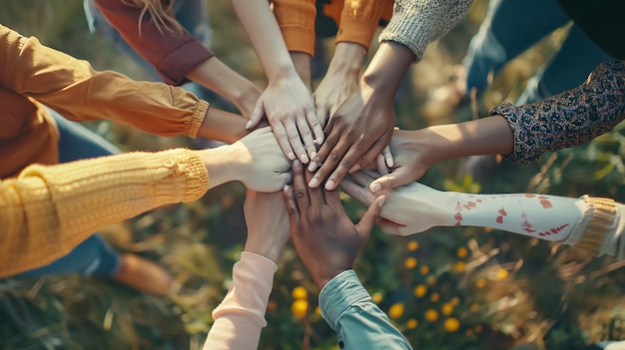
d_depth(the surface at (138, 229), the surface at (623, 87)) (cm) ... 49
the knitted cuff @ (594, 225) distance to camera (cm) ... 106
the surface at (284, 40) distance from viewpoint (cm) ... 119
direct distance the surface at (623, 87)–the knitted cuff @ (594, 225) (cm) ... 22
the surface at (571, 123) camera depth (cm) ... 108
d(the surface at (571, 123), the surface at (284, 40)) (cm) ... 49
